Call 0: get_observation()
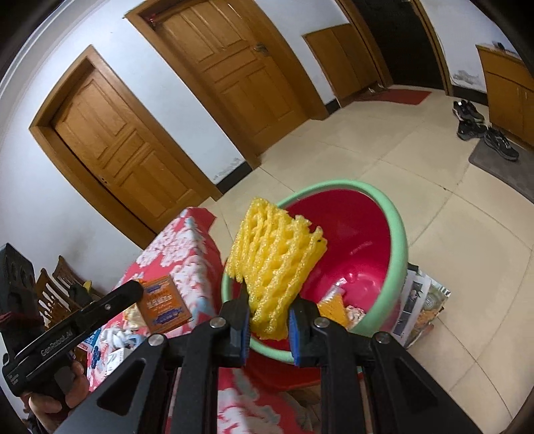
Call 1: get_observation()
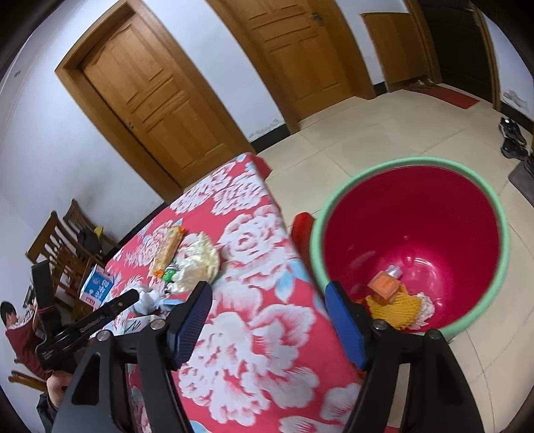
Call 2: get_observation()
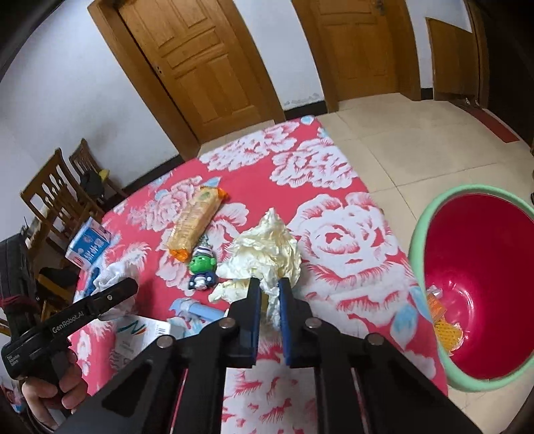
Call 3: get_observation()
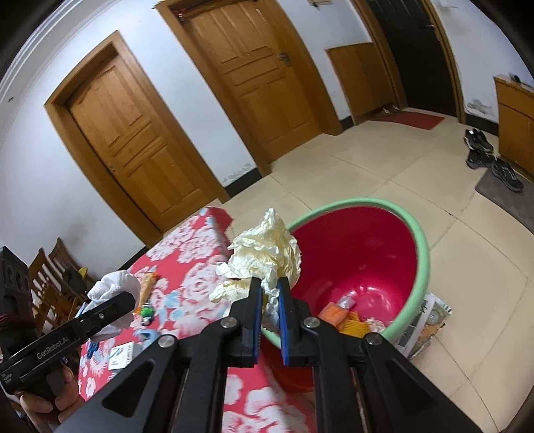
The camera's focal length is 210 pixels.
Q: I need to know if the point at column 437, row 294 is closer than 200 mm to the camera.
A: no
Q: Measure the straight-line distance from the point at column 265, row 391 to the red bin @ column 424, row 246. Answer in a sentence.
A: I'd say 218 mm.
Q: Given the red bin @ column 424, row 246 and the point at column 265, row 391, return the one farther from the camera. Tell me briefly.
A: The red bin @ column 424, row 246, I'd say.
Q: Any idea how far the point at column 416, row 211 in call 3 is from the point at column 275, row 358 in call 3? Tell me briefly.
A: Somewhere around 968 mm.
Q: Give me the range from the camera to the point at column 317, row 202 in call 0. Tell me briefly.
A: Estimated at 313 mm.
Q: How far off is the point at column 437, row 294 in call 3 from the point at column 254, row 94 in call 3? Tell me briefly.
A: ~2019 mm
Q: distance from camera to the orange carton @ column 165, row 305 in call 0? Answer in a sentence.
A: The orange carton @ column 165, row 305 in call 0 sits about 152 mm away.
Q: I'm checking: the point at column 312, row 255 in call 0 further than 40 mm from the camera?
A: yes
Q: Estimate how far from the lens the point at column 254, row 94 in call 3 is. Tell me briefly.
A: Depth: 1620 mm.
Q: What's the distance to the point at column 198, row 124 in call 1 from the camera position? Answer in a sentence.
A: I'd say 1614 mm.
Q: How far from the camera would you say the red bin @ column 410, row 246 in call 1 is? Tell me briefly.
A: About 360 mm from the camera.
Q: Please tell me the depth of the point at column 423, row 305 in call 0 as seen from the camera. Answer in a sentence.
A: I'd say 297 mm.
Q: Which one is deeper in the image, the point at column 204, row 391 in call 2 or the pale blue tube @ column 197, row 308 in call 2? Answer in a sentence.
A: My answer is the pale blue tube @ column 197, row 308 in call 2.
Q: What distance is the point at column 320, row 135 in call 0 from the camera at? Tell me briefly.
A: 1589 mm, roughly.
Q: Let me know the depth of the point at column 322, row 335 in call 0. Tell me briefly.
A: Around 71 mm.
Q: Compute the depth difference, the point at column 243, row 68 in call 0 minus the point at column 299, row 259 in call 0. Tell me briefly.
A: Estimated 1383 mm.
